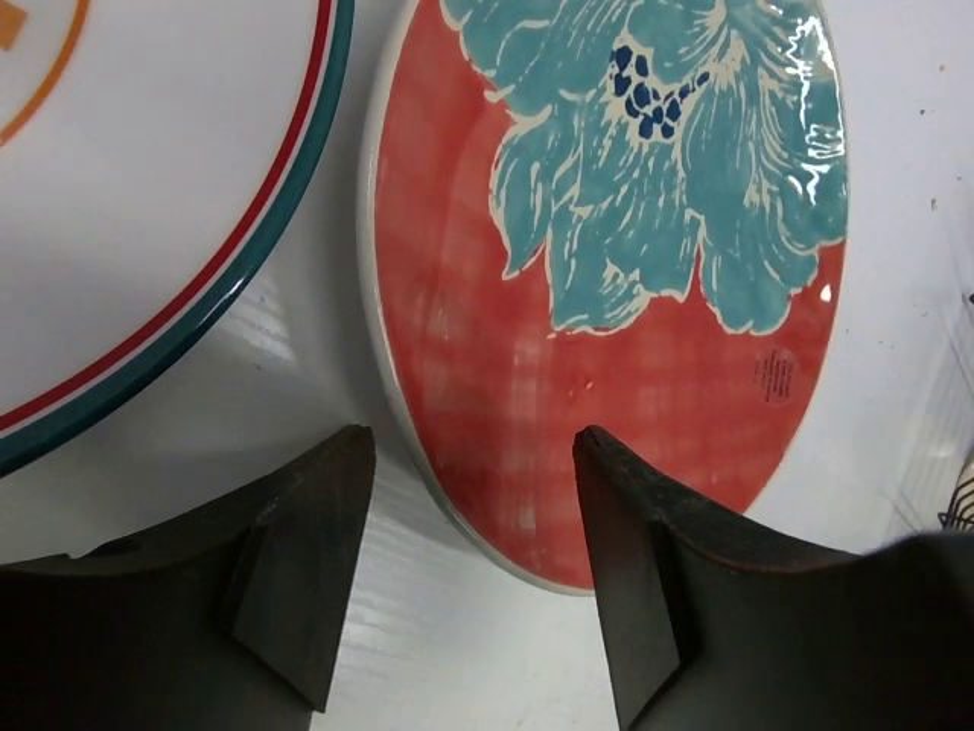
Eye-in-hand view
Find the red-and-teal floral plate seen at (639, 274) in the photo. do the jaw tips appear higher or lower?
Lower
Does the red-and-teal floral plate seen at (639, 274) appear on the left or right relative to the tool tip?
Right
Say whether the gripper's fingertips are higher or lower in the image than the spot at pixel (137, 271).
Lower
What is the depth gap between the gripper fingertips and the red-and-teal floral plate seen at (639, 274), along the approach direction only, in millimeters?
Roughly 63 millimeters
